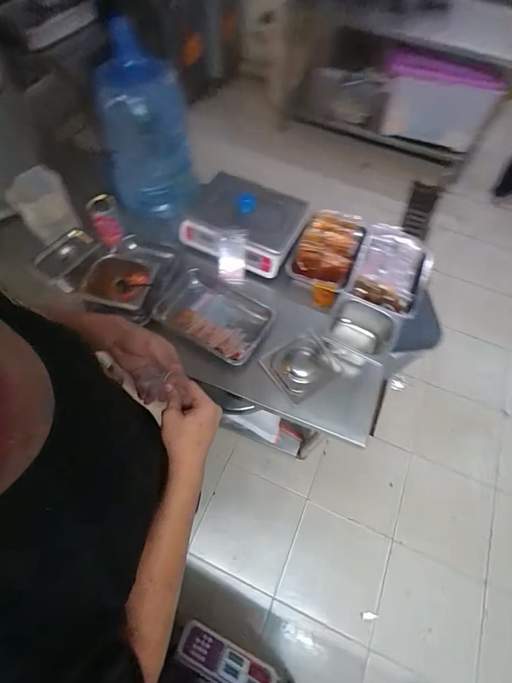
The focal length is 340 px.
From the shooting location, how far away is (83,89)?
179.2cm

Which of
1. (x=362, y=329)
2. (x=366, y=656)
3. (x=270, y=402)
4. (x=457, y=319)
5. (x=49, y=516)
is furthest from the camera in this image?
(x=457, y=319)

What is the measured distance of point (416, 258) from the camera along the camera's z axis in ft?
3.530

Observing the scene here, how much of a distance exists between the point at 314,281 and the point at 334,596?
4.209 ft

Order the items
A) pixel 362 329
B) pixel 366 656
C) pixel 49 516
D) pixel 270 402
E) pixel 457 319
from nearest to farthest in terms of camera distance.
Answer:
pixel 49 516 → pixel 270 402 → pixel 362 329 → pixel 366 656 → pixel 457 319

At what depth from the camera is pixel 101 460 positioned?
0.602 metres

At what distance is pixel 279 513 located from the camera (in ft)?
5.047

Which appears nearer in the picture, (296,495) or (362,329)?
(362,329)

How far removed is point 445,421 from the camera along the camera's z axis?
1.741 meters

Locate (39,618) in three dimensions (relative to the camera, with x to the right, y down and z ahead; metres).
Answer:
(-0.280, 0.358, 0.444)

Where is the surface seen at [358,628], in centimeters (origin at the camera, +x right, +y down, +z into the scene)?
(39.3, 109.6, 131.3)

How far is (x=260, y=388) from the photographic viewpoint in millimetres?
901

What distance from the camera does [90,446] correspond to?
0.606 m

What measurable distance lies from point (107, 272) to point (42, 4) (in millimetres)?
1709

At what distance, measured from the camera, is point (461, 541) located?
1499 mm

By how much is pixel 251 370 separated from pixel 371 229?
0.613m

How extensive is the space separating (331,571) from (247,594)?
0.373 m

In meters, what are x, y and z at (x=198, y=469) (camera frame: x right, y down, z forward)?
(-0.081, 0.180, 0.484)

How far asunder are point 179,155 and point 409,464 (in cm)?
162.0

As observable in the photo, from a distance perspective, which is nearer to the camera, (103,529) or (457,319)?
(103,529)

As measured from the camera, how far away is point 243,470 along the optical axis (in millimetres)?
1646

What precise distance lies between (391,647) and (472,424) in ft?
3.371

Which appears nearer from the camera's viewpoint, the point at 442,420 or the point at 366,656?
the point at 366,656
